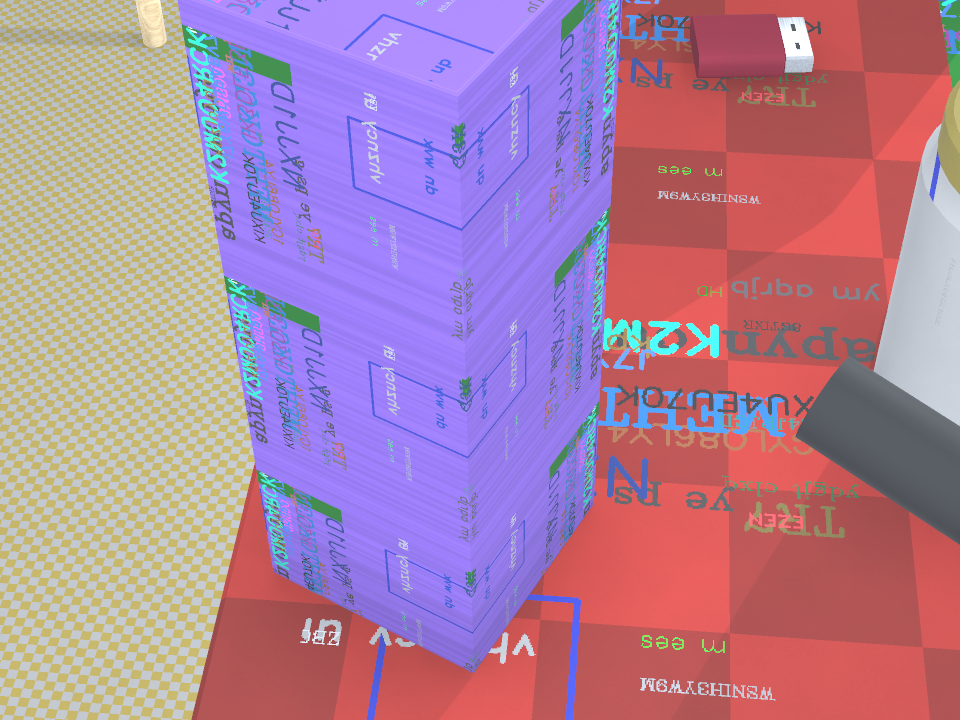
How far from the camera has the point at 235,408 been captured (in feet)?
5.254

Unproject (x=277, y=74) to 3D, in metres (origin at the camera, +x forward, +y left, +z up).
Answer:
(0.361, 0.043, 0.061)

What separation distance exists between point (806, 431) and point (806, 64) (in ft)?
1.111

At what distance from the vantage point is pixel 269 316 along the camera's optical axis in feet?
1.386

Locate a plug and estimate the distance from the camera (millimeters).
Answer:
(749, 45), 675 millimeters

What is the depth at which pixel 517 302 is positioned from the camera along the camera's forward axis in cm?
40.6

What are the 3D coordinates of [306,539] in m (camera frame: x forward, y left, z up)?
(0.486, 0.050, -0.052)

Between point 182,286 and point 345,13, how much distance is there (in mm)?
1391

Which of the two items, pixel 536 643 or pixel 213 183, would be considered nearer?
pixel 213 183

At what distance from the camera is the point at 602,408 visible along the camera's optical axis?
55.6 cm

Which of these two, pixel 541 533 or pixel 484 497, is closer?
pixel 484 497

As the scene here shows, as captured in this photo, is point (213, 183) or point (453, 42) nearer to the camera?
point (453, 42)

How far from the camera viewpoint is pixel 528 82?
36.4cm

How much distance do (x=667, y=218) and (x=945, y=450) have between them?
0.274 m

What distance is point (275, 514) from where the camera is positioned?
48.7cm

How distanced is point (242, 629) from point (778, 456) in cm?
17.8

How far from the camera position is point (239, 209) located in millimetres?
400

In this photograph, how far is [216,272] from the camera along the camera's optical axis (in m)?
1.733
